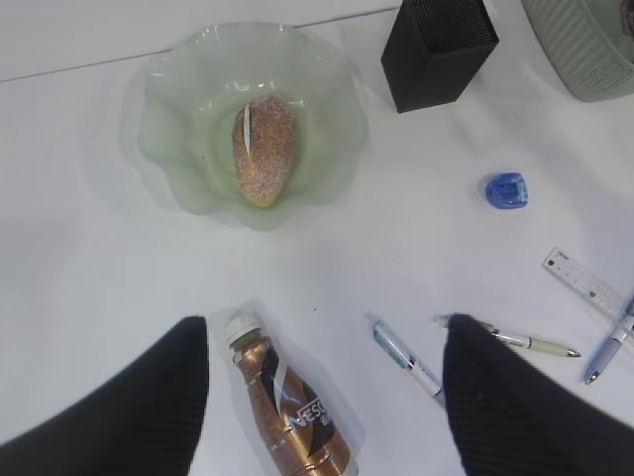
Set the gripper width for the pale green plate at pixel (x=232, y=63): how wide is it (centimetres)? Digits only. 21.0
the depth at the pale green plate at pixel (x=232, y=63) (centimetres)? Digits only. 51.2
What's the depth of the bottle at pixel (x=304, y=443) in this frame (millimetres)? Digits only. 386
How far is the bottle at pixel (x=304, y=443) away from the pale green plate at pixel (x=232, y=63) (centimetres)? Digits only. 37.1
